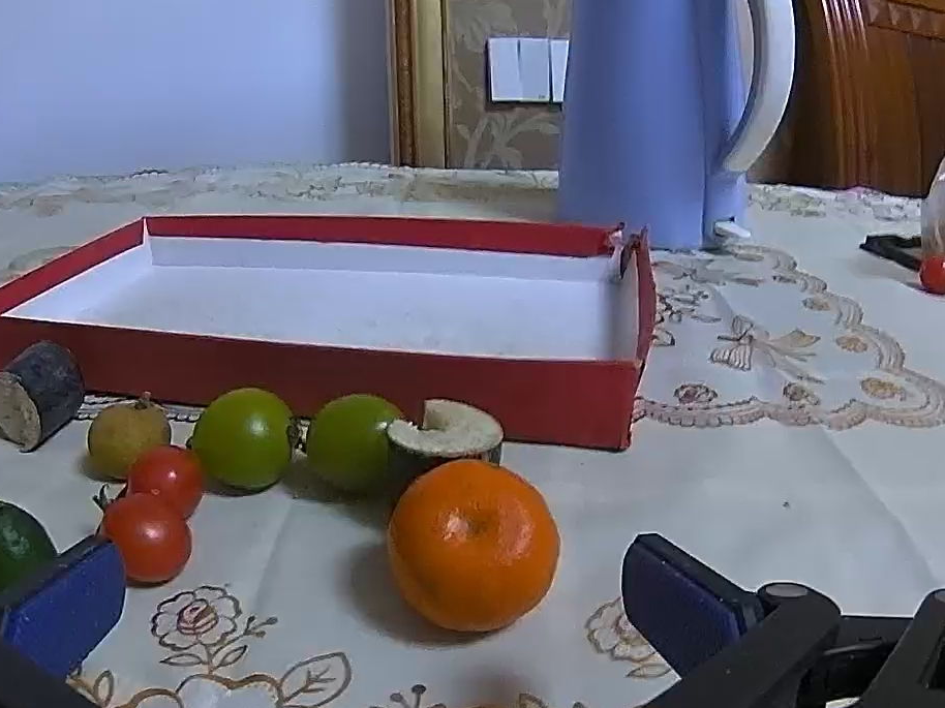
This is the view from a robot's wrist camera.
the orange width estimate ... 4 centimeters
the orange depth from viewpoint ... 18 centimeters
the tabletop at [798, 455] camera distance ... 26 centimeters
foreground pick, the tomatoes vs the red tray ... The tomatoes
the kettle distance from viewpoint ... 48 centimeters
